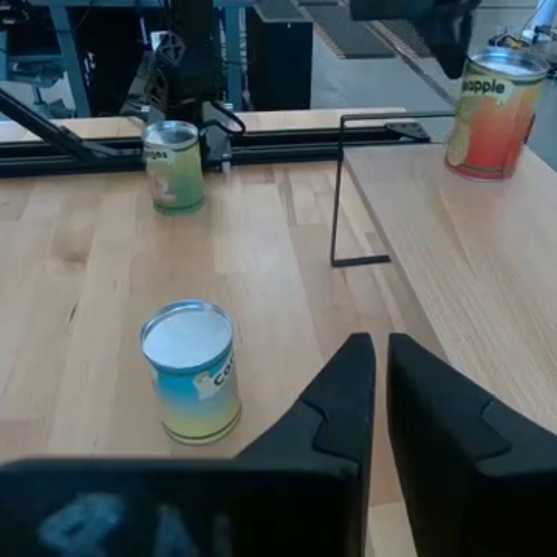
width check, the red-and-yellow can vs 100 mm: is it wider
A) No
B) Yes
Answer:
A
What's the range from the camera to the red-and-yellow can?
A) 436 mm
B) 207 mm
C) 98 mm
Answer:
A
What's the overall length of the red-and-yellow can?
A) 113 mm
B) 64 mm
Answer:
A
